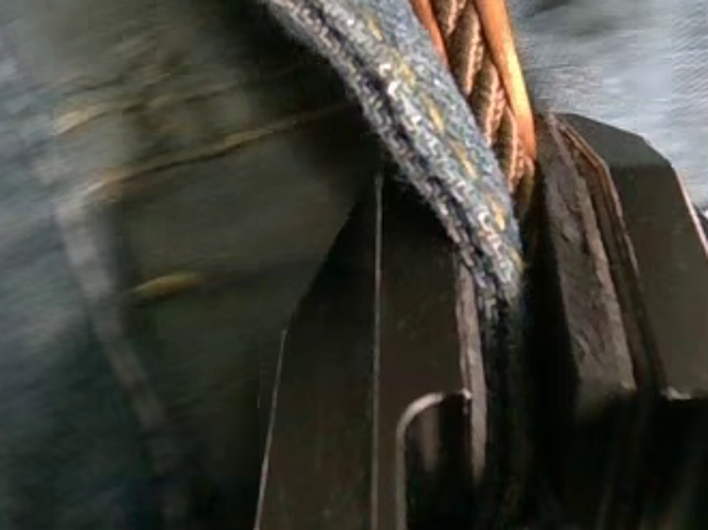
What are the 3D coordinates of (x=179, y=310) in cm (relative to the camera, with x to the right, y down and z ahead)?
(-1.9, 0.5, 9.6)

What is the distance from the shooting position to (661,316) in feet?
0.207

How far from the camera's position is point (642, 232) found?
68 millimetres

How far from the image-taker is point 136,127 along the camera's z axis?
0.100 m

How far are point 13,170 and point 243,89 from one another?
0.028m

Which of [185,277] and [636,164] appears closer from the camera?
[636,164]

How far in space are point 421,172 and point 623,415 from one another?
0.96 inches

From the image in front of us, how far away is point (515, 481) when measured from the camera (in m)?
0.073

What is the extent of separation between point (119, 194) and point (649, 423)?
63 millimetres

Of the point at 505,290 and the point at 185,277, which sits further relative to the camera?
the point at 185,277

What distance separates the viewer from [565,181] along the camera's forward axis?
7.4 centimetres

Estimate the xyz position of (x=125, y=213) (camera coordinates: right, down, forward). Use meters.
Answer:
(-0.026, -0.006, 0.097)

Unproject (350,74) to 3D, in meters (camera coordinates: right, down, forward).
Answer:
(0.000, -0.017, 0.073)

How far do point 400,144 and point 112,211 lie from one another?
4.2 cm

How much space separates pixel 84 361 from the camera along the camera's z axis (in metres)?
0.093

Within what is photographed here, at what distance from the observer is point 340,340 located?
65 millimetres

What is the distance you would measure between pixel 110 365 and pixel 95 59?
0.038 metres

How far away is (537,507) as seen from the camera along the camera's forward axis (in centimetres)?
7.2

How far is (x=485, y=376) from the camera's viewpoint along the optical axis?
0.073 m

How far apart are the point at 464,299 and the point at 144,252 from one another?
0.145 ft

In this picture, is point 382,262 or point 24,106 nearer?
point 382,262
